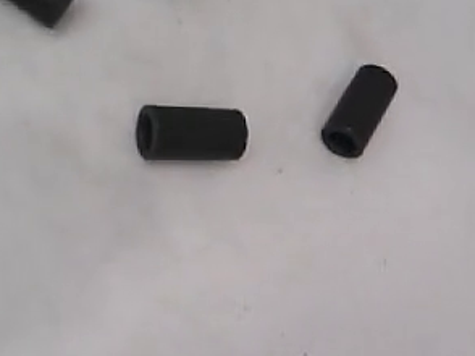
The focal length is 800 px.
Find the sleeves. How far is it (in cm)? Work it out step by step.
Position in the image: (191, 135)
Edge pixels: (136, 133), (248, 133)
Apparent span = 248 - 136 = 112 px
Physical span ≈ 3.7 cm
Depth = focal length × physical span / apparent span = 800 × 3.7 / 112 = 26.4 cm
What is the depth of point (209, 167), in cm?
27.8
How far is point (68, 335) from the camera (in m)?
0.24
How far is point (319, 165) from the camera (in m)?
0.30
